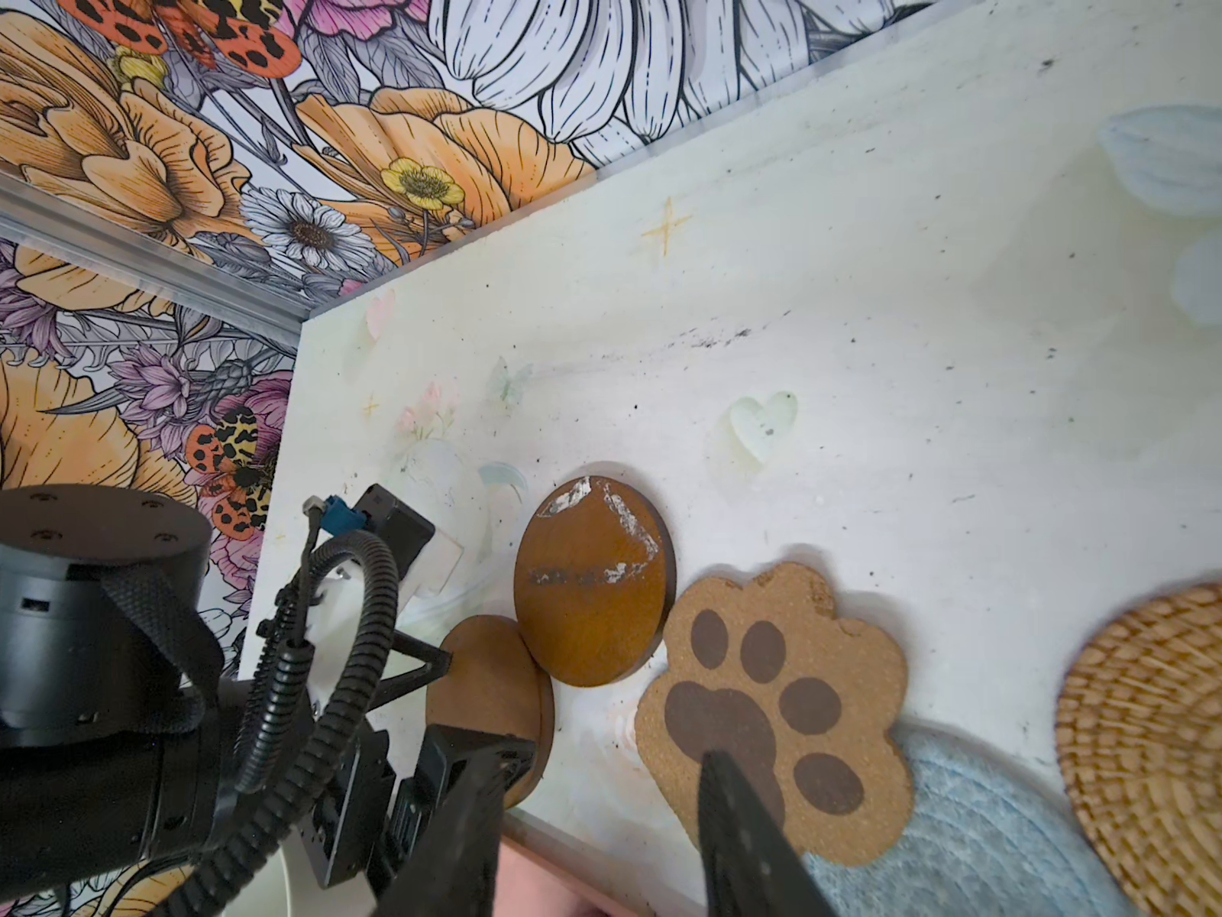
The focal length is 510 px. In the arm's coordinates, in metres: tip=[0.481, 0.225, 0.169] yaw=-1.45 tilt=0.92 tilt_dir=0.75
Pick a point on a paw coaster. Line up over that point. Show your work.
Paw coaster: at (783, 682)
Going straight down, the gripper lands at: (823, 688)
Gap right in the image ≈ -0.016 m
Gap up in the image ≈ 0.001 m
Image right, in the arm's axes = (cos(yaw), sin(yaw)) = (cos(-1.45), sin(-1.45)) = (0.121, -0.993)
Image up, in the arm's axes = (-sin(yaw), cos(yaw)) = (0.993, 0.121)
Move = gap right × image right + gap up × image up = -0.016 × (0.121, -0.993) + 0.001 × (0.993, 0.121) = (-0.001, 0.016) m
New position = tip + move = (0.481, 0.225) + (-0.001, 0.016) = (0.480, 0.241) m
Length of the move = √((-0.001)² + 0.016²) = 0.016 m
Lined up already (within 0.02 m)? 0.016 < 0.02, so yes
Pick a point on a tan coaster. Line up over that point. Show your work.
Tan coaster: at (595, 555)
Going straight down, the gripper lands at: (823, 688)
Gap right in the image ≈ -0.115 m
Gap up in the image ≈ 0.054 m
Image right, in the arm's axes = (cos(yaw), sin(yaw)) = (cos(-1.45), sin(-1.45)) = (0.121, -0.993)
Image up, in the arm's axes = (-sin(yaw), cos(yaw)) = (0.993, 0.121)
Move = gap right × image right + gap up × image up = -0.115 × (0.121, -0.993) + 0.054 × (0.993, 0.121) = (0.040, 0.121) m
New position = tip + move = (0.481, 0.225) + (0.040, 0.121) = (0.521, 0.346) m
Length of the move = √(0.040² + 0.121²) = 0.127 m
Lined up already (within 0.02 m)? 0.127 ≥ 0.02, so no
